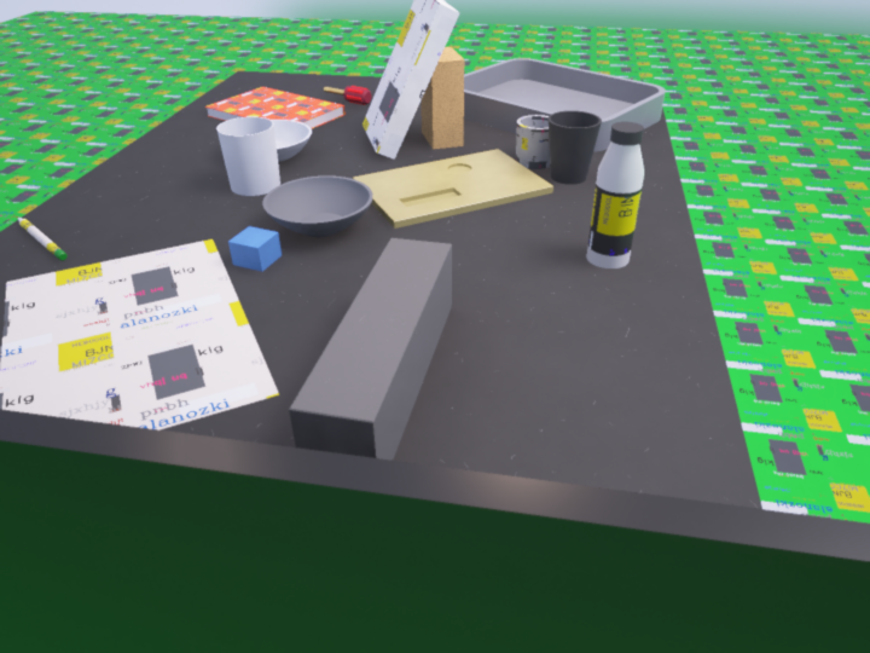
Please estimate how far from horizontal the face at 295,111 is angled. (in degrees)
0°.
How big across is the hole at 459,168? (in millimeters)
33 mm.
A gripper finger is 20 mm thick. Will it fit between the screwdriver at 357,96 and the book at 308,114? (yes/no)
Yes.
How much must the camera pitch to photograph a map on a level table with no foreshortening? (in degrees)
54°.
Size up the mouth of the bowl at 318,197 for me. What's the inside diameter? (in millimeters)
116 mm.
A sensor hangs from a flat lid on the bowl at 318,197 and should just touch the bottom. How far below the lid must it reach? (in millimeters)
32 mm.
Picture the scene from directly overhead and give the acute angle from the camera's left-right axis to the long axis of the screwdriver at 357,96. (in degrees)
32°.
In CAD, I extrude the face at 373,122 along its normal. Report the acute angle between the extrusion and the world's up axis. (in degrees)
63°.
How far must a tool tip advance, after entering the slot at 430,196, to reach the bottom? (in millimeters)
6 mm.
